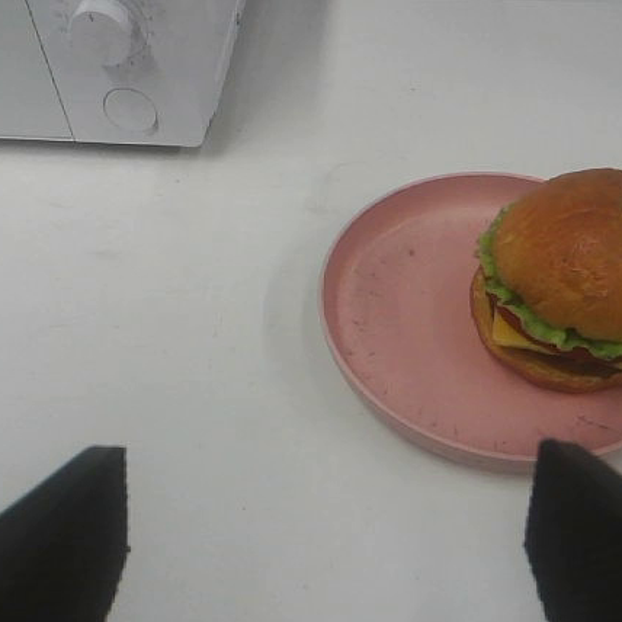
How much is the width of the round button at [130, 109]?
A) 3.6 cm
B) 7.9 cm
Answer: A
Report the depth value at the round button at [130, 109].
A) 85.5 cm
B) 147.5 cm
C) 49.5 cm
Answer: C
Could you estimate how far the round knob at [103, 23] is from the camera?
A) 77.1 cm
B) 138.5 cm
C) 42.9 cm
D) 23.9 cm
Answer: C
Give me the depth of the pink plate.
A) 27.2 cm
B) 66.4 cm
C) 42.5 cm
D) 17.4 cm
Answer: C
